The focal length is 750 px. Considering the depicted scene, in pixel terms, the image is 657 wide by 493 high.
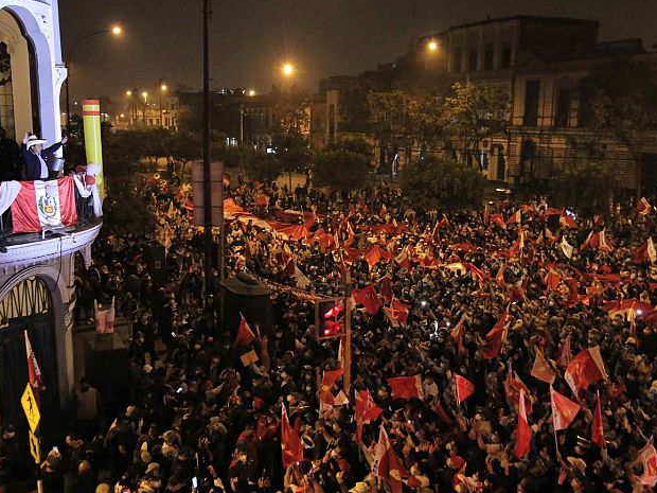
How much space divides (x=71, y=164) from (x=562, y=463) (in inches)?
637

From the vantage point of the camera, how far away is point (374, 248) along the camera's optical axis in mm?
22257

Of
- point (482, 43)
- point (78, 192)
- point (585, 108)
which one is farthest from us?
point (482, 43)

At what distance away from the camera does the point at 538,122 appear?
56.1m

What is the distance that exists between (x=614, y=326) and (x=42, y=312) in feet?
38.9

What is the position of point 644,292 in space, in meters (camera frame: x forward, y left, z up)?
(18.57, -7.71, -1.11)

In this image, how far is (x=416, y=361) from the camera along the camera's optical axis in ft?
48.0

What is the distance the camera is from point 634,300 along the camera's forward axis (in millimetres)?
16792

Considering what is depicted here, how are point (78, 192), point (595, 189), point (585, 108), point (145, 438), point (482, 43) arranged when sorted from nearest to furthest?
1. point (145, 438)
2. point (78, 192)
3. point (595, 189)
4. point (585, 108)
5. point (482, 43)

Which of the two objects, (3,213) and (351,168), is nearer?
(3,213)

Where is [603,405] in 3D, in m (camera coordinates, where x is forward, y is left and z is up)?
(12.26, -4.44, -2.57)

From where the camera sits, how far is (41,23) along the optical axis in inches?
499

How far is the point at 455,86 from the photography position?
45.8m

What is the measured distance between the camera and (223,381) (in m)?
13.2

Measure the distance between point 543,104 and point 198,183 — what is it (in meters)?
44.1

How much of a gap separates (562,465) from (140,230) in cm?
1803

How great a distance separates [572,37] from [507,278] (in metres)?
47.2

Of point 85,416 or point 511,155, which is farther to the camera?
point 511,155

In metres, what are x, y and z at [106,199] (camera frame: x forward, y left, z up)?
(25.83, 7.74, 1.63)

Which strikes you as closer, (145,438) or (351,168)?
(145,438)

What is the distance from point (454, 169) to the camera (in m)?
34.1

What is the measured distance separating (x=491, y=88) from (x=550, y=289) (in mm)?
30979

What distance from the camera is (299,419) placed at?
1127 centimetres
